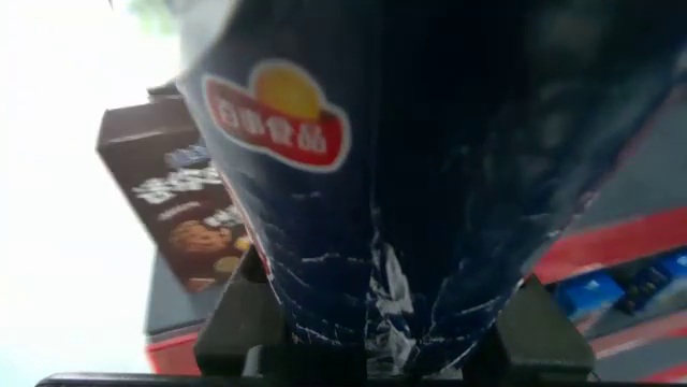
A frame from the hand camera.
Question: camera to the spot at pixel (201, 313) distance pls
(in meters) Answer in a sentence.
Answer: The distance between the lens and the spot at pixel (201, 313) is 0.261 meters.

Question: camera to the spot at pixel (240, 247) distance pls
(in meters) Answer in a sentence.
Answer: The distance between the lens and the spot at pixel (240, 247) is 0.252 meters.

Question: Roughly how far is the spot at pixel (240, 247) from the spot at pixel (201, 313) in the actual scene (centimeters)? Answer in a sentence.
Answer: The vector from the spot at pixel (240, 247) to the spot at pixel (201, 313) has a length of 6.1 centimeters.

